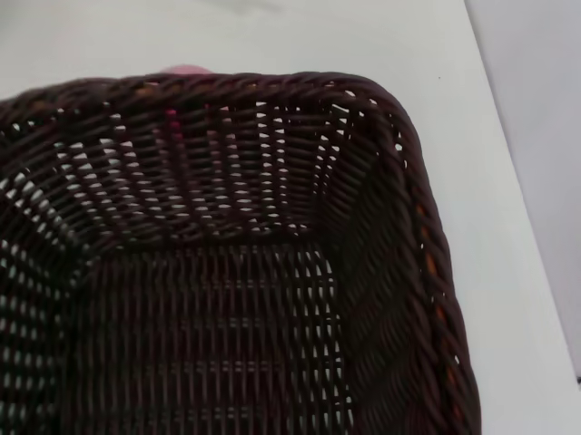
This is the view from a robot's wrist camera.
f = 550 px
> The spot at pixel 268,368: less than 730 mm from camera? Reply YES or NO.
YES.
> Need depth of the spot at pixel 188,238 from the camera. In mm, please. Tell me briefly.
Around 363 mm.
> In this picture, how far from the camera is the spot at pixel 179,345 in mm? Tell me briefly.
332 mm from the camera.
> Is the spot at pixel 238,333 less than 700 mm from the camera? Reply YES or NO.
YES.
> At what distance from the camera does the spot at pixel 336,384 appear in mm? Answer in a sentence.
That's 333 mm.
> Q: distance between the spot at pixel 238,333 and the spot at pixel 222,299 in mm? Tell me briefly.
Estimated: 24 mm.
> Let me know the depth of the spot at pixel 222,299. In mm, please. Answer in a sentence.
The spot at pixel 222,299 sits about 349 mm away.
